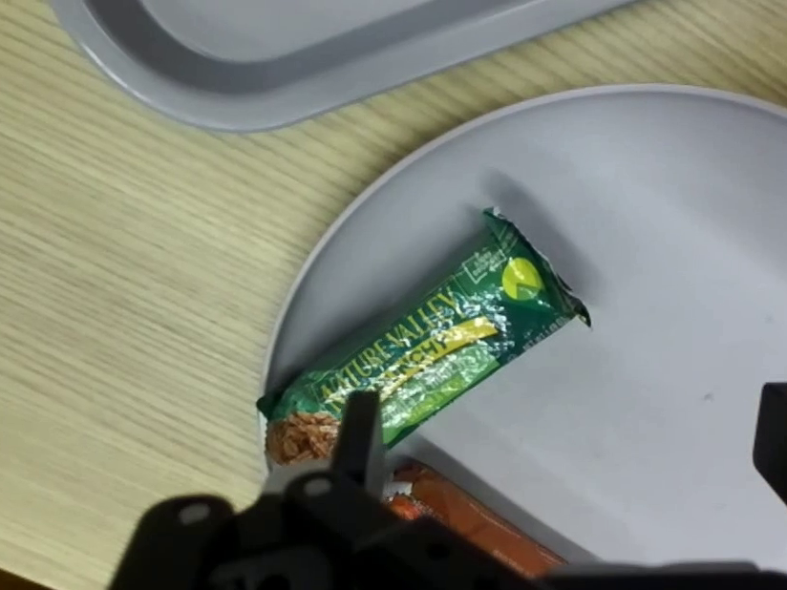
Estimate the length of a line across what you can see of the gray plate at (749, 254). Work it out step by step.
True size ≈ 18.1 cm
Edges: (538, 532), (776, 107)
Size in pixels = √((776 − 538)² + (532 − 107)²) = 487 px
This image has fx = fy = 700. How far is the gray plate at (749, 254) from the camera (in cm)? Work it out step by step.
Distance from the camera = focal length × true size / size in pixels = 700 × 18.1 / 487 = 26.0 cm
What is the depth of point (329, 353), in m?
0.26
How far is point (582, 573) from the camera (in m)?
0.10
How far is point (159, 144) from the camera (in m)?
0.24
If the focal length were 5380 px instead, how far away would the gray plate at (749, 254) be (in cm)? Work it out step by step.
Distance from the camera = focal length × true size / size in pixels = 5380 × 18.1 / 487 = 200.0 cm
